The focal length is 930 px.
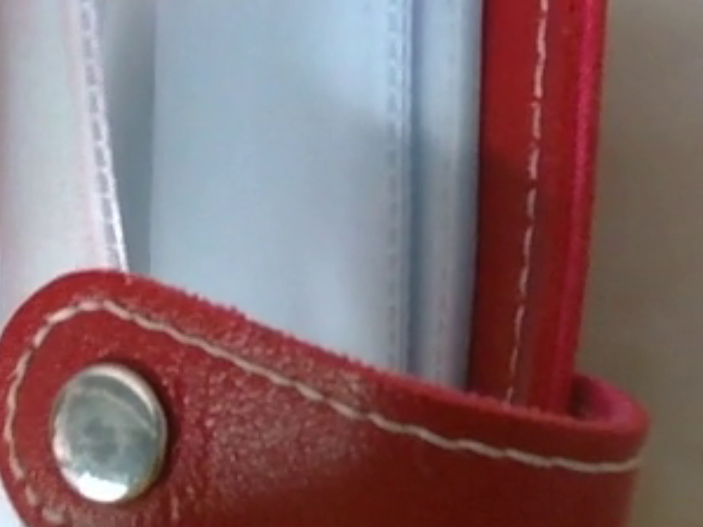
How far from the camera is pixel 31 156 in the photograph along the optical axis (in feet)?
0.343

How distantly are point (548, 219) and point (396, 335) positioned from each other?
0.052ft

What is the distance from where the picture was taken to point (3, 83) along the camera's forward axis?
0.119 metres

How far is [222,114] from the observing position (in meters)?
0.100

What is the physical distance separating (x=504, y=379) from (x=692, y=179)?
34 mm

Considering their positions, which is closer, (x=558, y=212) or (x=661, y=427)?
(x=558, y=212)

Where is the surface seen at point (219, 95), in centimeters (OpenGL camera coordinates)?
(-1.4, 1.8, -10.1)

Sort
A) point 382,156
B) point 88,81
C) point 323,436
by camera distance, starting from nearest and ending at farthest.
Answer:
point 323,436 < point 382,156 < point 88,81

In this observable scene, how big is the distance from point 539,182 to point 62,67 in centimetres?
5.7

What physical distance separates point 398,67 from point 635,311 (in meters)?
0.038

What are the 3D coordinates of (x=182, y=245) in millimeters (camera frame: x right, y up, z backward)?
(-20, 2, -107)

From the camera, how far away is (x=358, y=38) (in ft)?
0.261

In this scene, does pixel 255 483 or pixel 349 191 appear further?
pixel 349 191

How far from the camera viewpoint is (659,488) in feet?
0.307

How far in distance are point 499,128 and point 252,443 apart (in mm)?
31

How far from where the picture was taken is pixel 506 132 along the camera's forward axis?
7.0 cm

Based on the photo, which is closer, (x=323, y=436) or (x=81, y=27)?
(x=323, y=436)

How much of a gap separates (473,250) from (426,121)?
0.011 metres

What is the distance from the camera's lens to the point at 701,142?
89 mm

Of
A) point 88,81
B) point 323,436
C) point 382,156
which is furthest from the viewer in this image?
point 88,81

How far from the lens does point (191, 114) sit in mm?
106

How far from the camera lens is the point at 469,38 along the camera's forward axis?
0.072m

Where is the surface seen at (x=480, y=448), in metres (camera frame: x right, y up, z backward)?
(0.008, -0.011, -0.054)
